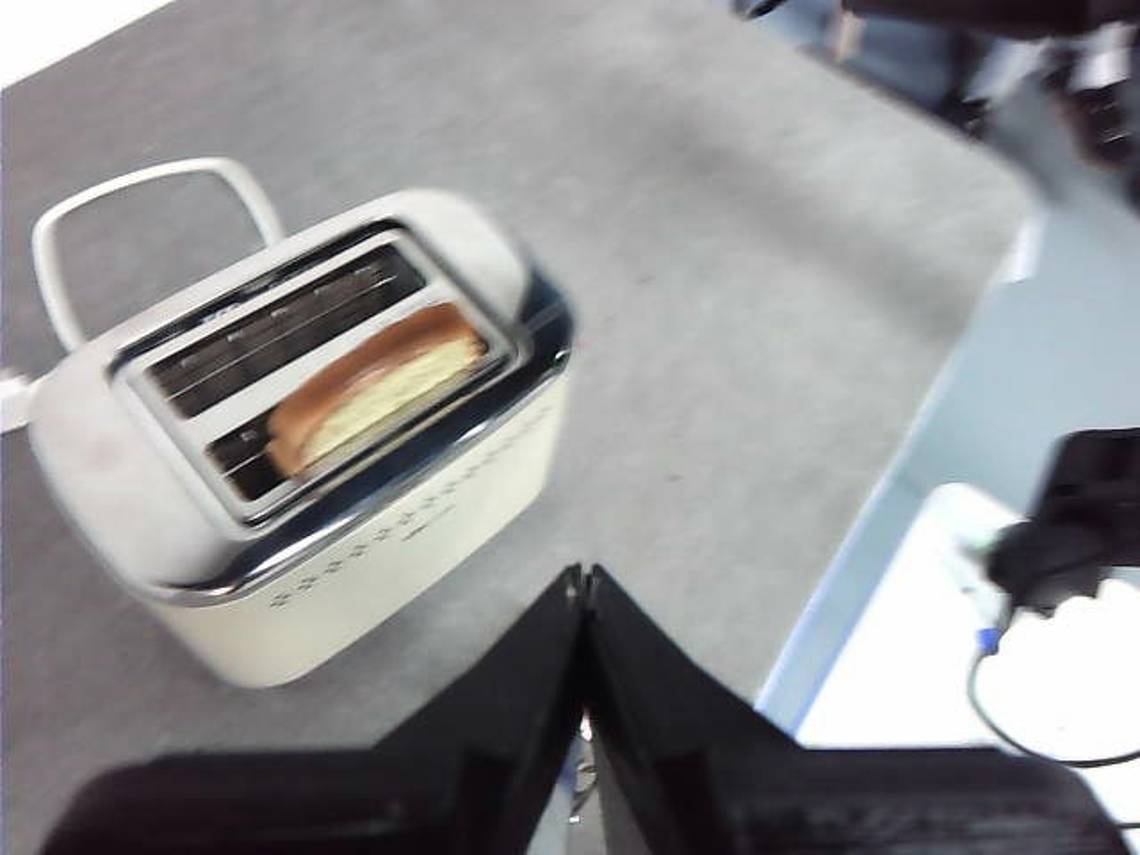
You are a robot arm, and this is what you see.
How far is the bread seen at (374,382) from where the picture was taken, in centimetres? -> Approx. 38.1 cm.
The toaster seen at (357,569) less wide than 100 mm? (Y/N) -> N.
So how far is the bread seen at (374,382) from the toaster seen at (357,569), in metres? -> Approx. 0.096 m.
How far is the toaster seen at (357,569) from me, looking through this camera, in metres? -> Approx. 0.404 m.
